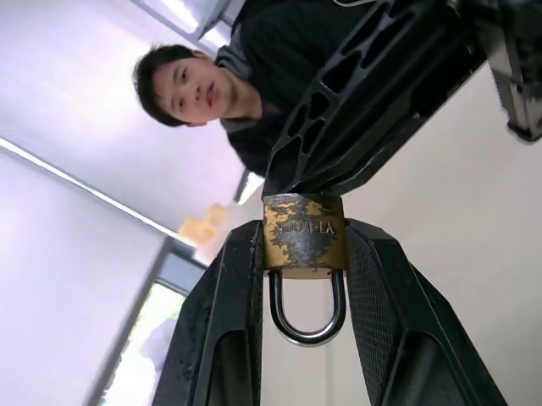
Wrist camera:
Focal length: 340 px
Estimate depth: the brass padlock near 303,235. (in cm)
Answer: About 9.2 centimetres
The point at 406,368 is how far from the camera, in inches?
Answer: About 2.4 inches
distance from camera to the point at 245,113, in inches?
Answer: About 35.3 inches
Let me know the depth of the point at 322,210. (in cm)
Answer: About 9.4 centimetres
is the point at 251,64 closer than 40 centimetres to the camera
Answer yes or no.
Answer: No
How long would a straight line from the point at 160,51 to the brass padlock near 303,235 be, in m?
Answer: About 0.891 metres
